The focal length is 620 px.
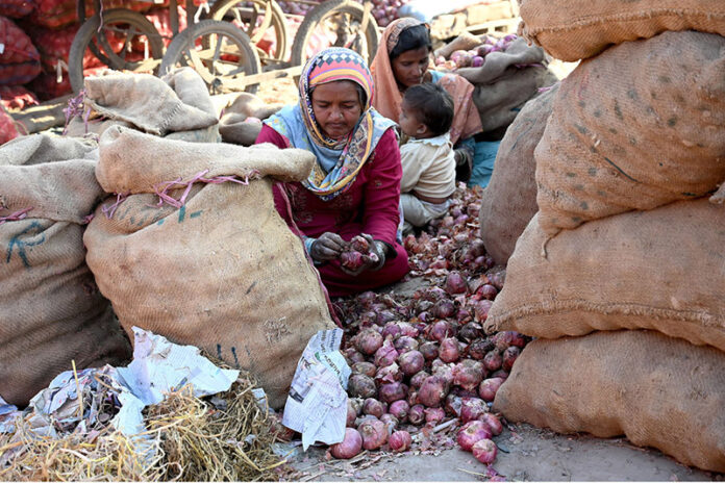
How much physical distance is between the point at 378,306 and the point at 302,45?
17.9 feet

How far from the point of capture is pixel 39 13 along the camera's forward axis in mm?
6781

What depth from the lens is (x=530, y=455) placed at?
1784 mm

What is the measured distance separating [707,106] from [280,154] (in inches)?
51.2

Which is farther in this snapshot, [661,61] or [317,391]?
[317,391]

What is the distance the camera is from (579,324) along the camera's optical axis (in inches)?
70.0

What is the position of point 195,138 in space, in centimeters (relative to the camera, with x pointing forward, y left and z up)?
(337, 90, 55)

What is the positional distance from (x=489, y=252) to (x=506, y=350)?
33.0 inches

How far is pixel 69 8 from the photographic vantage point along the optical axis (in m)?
6.93

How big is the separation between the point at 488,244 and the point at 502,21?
5887 millimetres

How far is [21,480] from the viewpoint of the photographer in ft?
5.04

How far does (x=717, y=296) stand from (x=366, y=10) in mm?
7135

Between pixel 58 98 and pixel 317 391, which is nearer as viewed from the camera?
pixel 317 391

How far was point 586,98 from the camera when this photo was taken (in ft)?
5.04

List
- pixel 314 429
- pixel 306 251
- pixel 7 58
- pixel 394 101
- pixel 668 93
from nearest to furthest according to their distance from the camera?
pixel 668 93, pixel 314 429, pixel 306 251, pixel 394 101, pixel 7 58

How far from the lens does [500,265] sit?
2.90 metres

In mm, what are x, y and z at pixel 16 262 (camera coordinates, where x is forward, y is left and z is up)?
(1973, 1095, -68)

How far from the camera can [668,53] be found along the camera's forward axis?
53.2 inches

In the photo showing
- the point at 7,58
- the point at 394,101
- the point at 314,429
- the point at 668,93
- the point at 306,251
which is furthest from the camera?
the point at 7,58

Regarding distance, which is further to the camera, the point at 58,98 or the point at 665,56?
the point at 58,98

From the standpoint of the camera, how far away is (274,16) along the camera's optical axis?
744 centimetres

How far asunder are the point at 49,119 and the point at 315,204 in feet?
14.7

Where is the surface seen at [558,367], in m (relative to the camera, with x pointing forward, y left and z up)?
(1.84, -0.58, -0.37)
